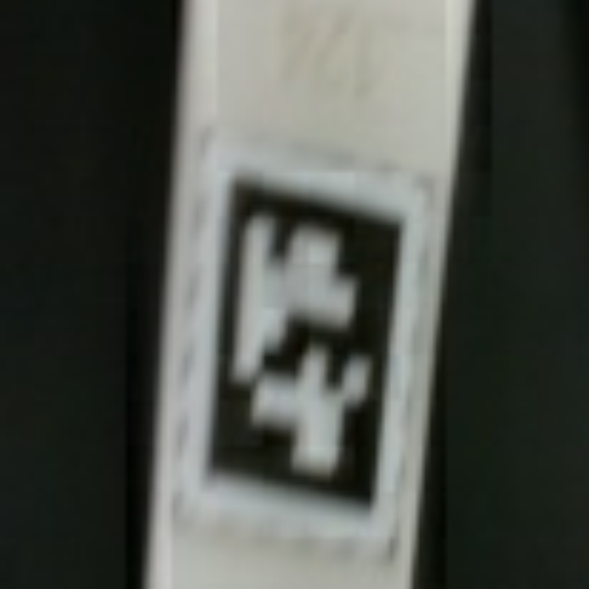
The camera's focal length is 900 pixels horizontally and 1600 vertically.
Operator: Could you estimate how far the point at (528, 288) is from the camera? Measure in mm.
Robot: Depth: 131 millimetres.
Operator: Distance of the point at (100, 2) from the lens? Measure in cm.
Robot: About 12.6 centimetres from the camera.
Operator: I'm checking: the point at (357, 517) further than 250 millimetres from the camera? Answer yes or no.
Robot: No.
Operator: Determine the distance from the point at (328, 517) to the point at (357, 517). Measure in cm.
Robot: Estimated: 0.3 centimetres.
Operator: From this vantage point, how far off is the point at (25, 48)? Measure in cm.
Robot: Close to 12.7 centimetres.
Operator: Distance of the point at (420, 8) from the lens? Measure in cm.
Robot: Looks like 9.6 centimetres.
